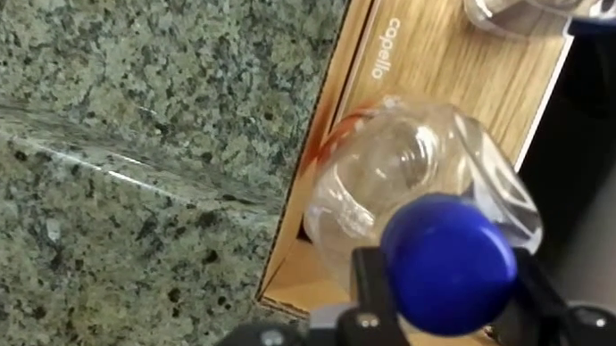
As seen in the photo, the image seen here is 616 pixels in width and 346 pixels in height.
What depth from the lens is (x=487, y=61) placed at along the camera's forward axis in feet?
1.041

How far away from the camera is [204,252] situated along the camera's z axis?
1.319ft

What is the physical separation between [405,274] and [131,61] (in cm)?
40.4

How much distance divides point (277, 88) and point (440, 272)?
1.191ft

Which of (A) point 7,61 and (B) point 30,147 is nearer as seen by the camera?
(B) point 30,147

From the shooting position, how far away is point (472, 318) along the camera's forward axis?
5.94 inches

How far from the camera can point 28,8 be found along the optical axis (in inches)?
20.15

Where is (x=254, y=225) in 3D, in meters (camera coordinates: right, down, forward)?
(-0.032, 0.032, 0.397)

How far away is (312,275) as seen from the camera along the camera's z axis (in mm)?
289

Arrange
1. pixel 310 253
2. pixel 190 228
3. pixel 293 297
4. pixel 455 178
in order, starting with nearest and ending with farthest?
pixel 455 178
pixel 293 297
pixel 310 253
pixel 190 228

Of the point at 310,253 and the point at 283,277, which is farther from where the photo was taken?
the point at 310,253

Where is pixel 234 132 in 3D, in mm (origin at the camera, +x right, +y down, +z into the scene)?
(-56, -30, 507)

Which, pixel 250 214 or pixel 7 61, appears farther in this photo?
pixel 7 61

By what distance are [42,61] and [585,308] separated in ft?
1.568

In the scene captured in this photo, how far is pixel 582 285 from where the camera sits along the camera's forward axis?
1.117ft

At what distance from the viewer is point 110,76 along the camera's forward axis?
0.512 meters

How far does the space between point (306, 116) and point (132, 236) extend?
0.542ft

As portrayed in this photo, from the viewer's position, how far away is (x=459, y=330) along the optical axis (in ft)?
0.497

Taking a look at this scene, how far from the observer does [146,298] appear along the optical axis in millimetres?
411

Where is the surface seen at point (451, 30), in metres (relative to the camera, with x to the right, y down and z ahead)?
(0.068, -0.067, 0.317)

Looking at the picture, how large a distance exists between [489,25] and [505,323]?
0.518 ft

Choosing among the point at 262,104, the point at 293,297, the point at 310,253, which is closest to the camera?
the point at 293,297

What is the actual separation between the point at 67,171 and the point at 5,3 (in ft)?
0.607
